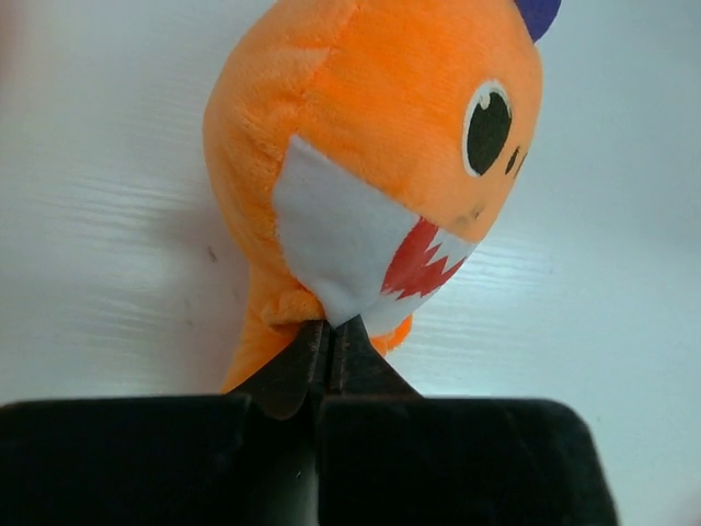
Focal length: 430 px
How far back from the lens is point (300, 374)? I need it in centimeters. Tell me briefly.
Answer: The distance between the lens and point (300, 374) is 8.7 cm.
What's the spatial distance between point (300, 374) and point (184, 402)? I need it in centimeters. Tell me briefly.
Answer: The estimated distance from point (184, 402) to point (300, 374) is 5.4 cm.
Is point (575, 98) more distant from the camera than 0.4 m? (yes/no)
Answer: no
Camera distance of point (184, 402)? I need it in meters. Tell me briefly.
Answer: Point (184, 402) appears at a camera distance of 0.034 m.
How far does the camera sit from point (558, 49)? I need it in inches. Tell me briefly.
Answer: Along the camera's viewing axis, point (558, 49) is 8.9 in out.
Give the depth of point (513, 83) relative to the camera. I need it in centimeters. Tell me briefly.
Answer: The estimated depth of point (513, 83) from the camera is 11.4 cm.
